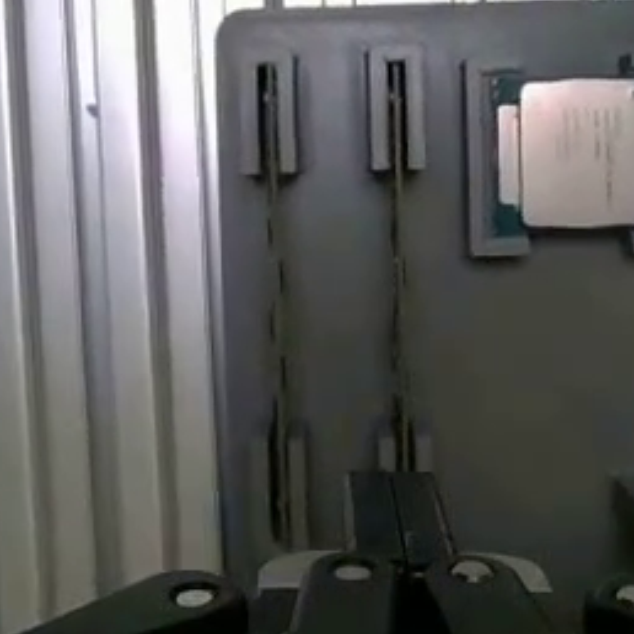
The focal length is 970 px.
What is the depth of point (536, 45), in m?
0.289
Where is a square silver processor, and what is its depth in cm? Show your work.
Location: (588, 173)
Endpoints: (587, 79), (587, 227)
Apparent span = 227 - 79 = 148 px
True span ≈ 4.2 cm
Distance from the camera = focal length × true span / apparent span = 970 × 4.2 / 148 = 27.5 cm
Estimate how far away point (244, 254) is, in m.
0.292
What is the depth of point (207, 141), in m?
0.302
